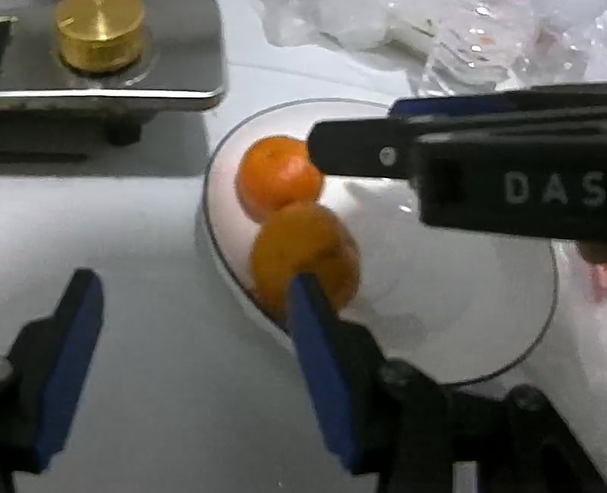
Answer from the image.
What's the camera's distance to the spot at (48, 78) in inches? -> 6.4 inches, roughly.
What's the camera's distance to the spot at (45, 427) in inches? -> 2.6 inches, roughly.
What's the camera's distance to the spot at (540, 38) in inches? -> 15.9 inches, roughly.
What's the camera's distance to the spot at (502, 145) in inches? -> 3.2 inches, roughly.
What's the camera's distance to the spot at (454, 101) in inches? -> 6.6 inches, roughly.
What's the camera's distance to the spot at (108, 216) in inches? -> 8.1 inches, roughly.
